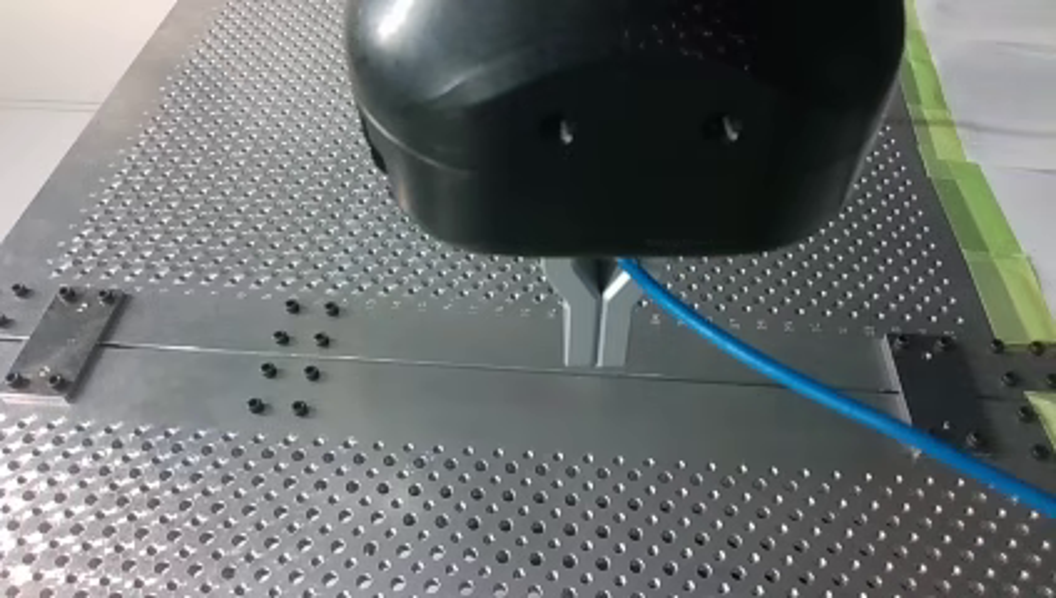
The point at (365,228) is 0.0 centimeters above the table.
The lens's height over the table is 43.9 centimeters.
